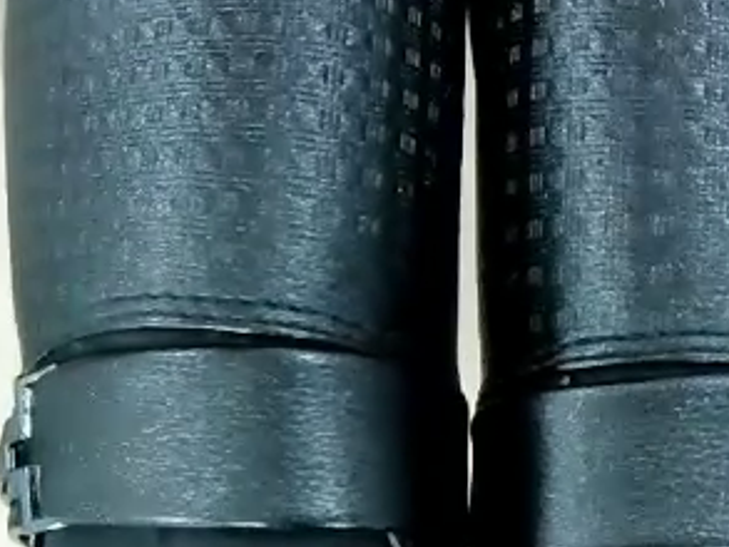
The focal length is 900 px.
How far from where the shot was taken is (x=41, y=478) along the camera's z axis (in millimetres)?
119

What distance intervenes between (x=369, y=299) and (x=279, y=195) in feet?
0.06

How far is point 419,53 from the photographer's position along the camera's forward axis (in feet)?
0.41

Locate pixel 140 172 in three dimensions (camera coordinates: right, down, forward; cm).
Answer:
(-2.9, -1.4, 11.6)

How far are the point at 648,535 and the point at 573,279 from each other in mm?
35

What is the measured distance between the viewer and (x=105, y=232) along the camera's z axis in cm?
11.7

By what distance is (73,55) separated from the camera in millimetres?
120

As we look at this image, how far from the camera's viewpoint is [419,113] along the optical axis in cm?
12.6

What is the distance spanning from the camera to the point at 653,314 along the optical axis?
0.358 ft

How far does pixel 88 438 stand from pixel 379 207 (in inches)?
1.94

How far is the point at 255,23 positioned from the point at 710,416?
0.08 m

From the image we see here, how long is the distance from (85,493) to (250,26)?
2.54 inches

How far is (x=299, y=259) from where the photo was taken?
115mm

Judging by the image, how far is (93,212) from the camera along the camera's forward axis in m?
0.12

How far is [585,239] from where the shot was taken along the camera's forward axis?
0.378 ft

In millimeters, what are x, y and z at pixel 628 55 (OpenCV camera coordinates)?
(34, -29, 113)

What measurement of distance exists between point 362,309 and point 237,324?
17 mm

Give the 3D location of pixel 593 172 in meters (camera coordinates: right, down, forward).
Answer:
(0.030, -0.014, 0.115)
